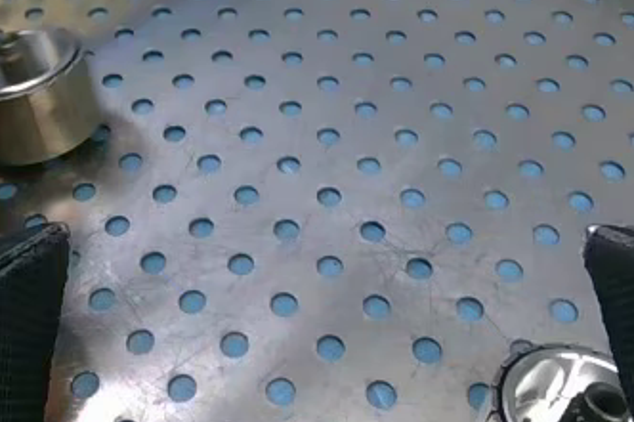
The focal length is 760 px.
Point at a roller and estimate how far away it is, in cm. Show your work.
Position in the image: (25, 90)
Edges: (6, 33), (45, 161)
Apparent size = sqrt((45 - 6)^2 + (161 - 33)^2) = 134 px
Actual size: about 3.6 cm
Distance from the camera = focal length * actual size / apparent size = 760 * 3.6 / 134 = 20.4 cm
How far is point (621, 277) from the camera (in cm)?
9.4
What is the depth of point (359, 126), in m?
0.21
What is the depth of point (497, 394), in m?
0.14
